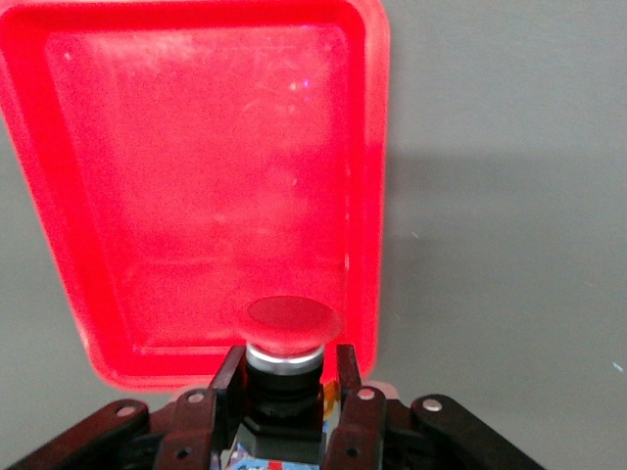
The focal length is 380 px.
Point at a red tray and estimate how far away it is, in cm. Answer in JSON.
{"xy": [197, 176], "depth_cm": 31.0}
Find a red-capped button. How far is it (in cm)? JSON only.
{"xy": [292, 324], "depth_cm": 13.2}
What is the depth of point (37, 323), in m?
0.37
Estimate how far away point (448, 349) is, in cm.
38.7
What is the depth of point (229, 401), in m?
0.13
